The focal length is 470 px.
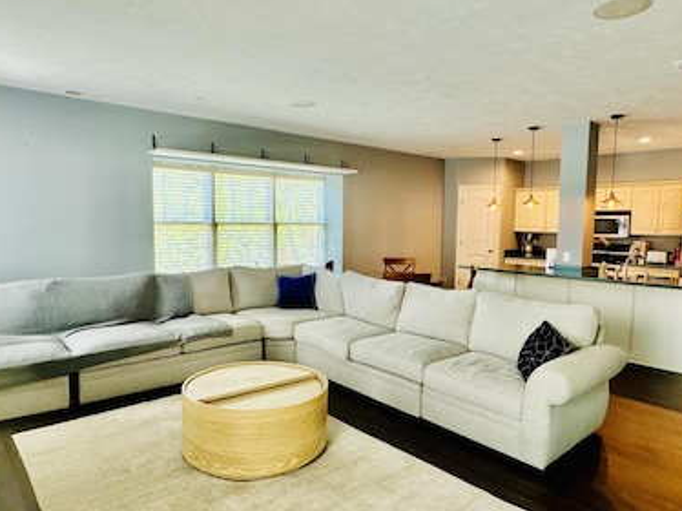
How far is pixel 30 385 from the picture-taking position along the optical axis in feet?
11.4

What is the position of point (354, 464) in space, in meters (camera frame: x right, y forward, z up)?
(0.08, 2.75, -1.23)

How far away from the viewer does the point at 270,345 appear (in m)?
4.63

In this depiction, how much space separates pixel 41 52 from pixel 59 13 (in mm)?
822

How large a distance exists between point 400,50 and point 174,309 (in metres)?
3.14

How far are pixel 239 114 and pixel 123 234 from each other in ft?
5.94

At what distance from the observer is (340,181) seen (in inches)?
277

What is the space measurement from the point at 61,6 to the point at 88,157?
2425 mm

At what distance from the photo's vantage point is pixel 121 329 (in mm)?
4108

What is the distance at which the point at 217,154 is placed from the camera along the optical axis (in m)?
5.71

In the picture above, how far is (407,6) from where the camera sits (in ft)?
8.33

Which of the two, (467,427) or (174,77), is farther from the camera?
(174,77)

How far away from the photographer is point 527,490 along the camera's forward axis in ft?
8.21

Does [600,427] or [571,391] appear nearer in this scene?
[571,391]

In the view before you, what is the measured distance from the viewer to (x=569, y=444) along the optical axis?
2.81 m

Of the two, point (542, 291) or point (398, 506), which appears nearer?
point (398, 506)

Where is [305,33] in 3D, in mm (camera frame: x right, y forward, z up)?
(-214, 2952, 1366)

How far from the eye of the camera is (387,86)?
4.06 metres

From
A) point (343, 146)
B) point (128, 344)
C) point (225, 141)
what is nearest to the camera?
point (128, 344)

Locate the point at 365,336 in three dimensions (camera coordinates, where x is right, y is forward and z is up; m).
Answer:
(0.22, 4.07, -0.70)

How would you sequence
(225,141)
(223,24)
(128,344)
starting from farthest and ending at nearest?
1. (225,141)
2. (128,344)
3. (223,24)

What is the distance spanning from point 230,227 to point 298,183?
126 centimetres

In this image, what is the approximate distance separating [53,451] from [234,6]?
2.83 metres
